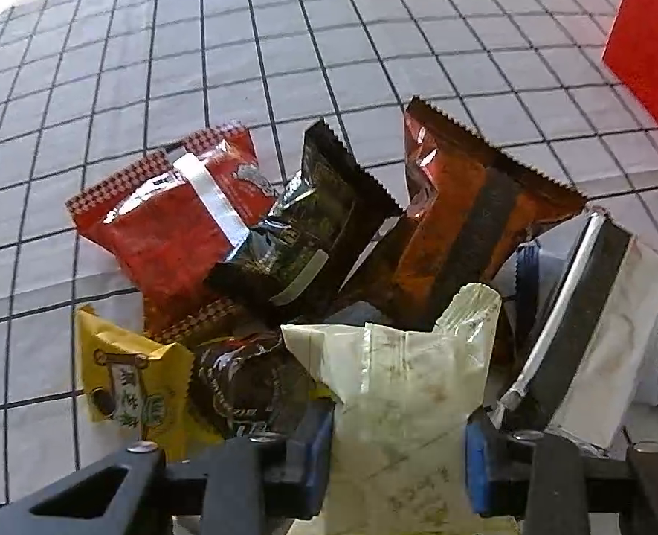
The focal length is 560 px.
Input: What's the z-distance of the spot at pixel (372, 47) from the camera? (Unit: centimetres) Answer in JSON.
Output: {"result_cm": 35.4}
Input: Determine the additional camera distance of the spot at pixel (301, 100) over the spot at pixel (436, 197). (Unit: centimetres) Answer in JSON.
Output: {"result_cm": 11.9}
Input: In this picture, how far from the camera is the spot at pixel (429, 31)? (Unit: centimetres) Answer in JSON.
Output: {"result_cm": 36.5}
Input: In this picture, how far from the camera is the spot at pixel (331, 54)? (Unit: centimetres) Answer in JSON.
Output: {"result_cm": 35.0}
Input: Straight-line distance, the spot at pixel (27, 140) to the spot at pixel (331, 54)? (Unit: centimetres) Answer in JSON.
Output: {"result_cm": 20.9}
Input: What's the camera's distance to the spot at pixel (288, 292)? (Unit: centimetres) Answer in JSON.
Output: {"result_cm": 20.9}
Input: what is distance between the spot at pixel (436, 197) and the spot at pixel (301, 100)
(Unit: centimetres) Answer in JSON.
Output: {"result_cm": 15.1}
